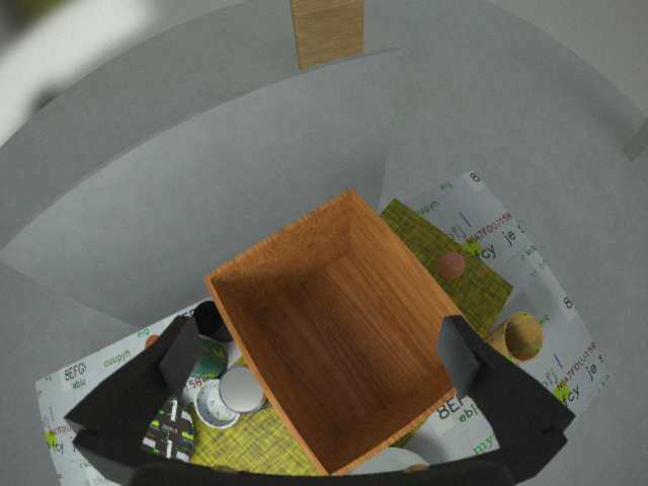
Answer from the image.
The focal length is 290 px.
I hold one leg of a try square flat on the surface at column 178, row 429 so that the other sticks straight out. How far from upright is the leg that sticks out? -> 0 deg
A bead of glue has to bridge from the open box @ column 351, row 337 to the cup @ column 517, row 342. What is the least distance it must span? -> 6.1 cm
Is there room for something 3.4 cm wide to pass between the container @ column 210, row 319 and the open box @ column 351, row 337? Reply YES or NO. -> NO
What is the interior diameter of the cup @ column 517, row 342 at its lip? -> 6.9 cm
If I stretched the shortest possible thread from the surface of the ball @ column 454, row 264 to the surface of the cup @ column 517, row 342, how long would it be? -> 11.1 cm
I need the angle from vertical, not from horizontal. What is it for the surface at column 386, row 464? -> 90 deg
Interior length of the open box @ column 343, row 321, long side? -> 25.2 cm
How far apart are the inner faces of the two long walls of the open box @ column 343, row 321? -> 20.4 cm
